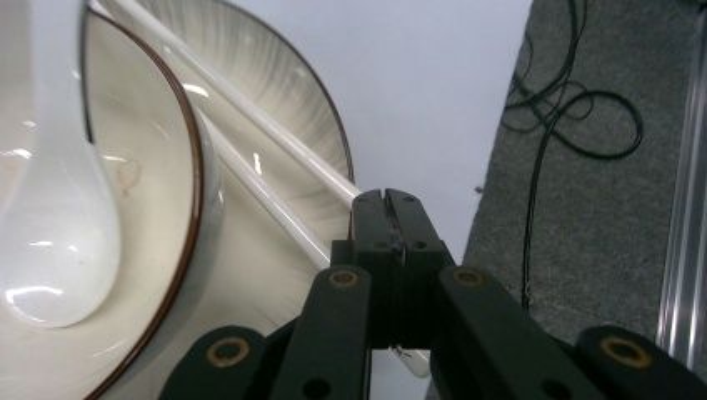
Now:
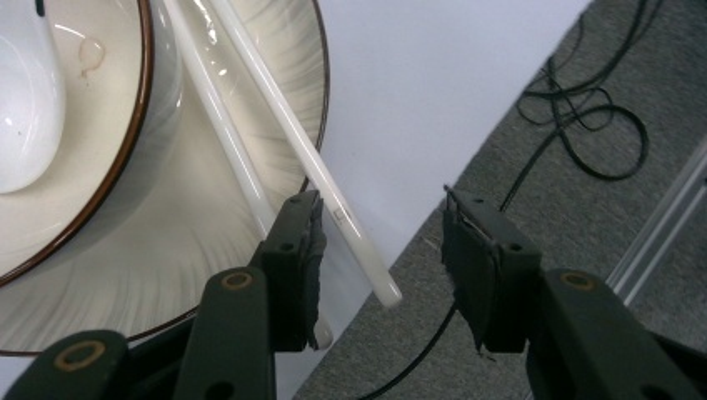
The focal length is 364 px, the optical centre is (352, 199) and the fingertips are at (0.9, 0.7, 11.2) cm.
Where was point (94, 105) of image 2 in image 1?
[140, 217]
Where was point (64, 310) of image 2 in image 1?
out of view
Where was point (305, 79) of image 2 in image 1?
[320, 131]
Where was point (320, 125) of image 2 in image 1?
[348, 163]
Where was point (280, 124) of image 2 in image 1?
[317, 177]
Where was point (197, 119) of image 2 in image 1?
[234, 202]
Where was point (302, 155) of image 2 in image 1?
[341, 197]
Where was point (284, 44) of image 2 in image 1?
[292, 109]
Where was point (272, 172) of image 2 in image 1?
[317, 225]
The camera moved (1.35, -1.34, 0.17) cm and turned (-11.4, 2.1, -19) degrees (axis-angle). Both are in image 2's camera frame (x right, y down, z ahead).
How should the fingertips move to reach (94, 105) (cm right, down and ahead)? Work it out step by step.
Same point in image 1: (140, 217)
Lens distortion: small
Corrected for the turn = (140, 217) rotated by (11.4, -2.1, 19) degrees = (134, 68)
Disparity in x = 134 - 94 = 40 px
Pixels from centre = 134 - 352 = -218 px
Depth = (focal length * move right - pixels from centre * move ahead) / disparity = (364 * 1.35 - (-218) * 0.17) / 40 = (491.4 - (-37.06)) / 40 = 528.46 / 40 = 13.2 cm
Right of the camera = (x - centre x) * depth / focal length = (94 - 352) * 13.2 / 364 = -9.4 cm
Down from the camera = (y - centre y) * depth / focal length = (105 - 199) * 13.2 / 364 = -3.4 cm
Offset = (right, down, depth) - fingertips = (-9.4, -3.4, 13.2) - (0.9, 0.7, 11.2) = (-10.3, -4.1, 2.0) cm
Would closing now pinch that exact spot? no
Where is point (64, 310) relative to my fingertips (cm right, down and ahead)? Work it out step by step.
Same point in image 1: out of view, so can't triangulate
Estimated depth ≈ 12.7 cm
Right of the camera ≈ -10.2 cm
Down from the camera ≈ 3.9 cm
Offset = (right, down, depth) - fingertips = (-10.2, 3.9, 12.7) - (0.9, 0.7, 11.2) = (-11.1, 3.2, 1.5) cm
Would closing now pinch that exact spot? no
